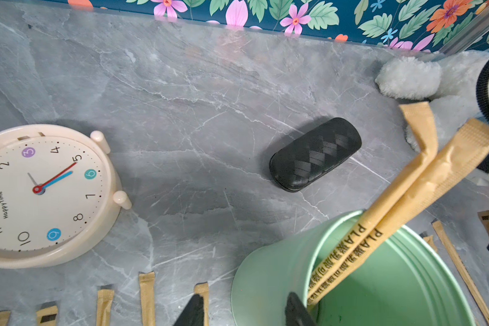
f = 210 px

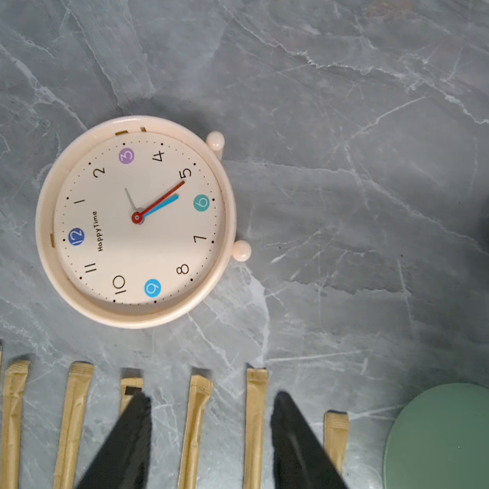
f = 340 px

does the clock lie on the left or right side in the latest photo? left
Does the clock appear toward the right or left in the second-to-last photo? left
